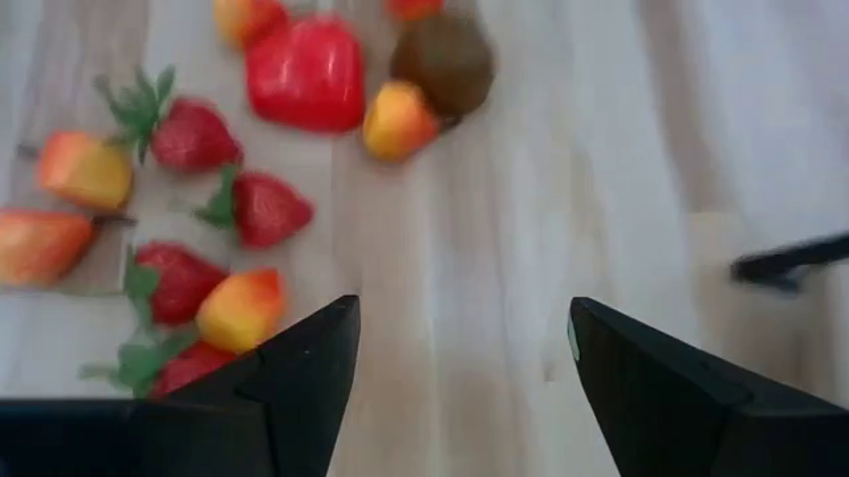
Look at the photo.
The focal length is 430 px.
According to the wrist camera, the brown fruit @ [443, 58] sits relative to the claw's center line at 0.064 meters up.
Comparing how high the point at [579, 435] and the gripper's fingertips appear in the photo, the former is lower.
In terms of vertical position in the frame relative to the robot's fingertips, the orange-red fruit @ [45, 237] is further up.
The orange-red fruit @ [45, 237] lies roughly 0.160 meters from the fingertips.
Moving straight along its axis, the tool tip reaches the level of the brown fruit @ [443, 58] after 0.114 meters.
